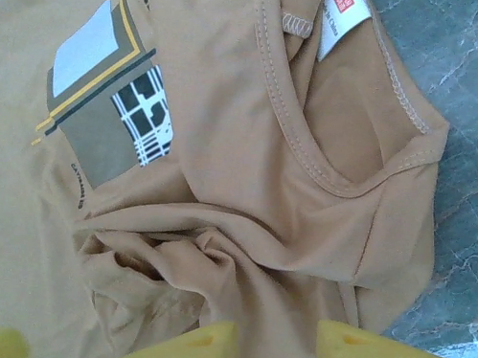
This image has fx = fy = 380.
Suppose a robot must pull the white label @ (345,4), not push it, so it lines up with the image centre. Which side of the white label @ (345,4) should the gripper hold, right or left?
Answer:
Left
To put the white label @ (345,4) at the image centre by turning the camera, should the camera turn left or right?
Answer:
Right
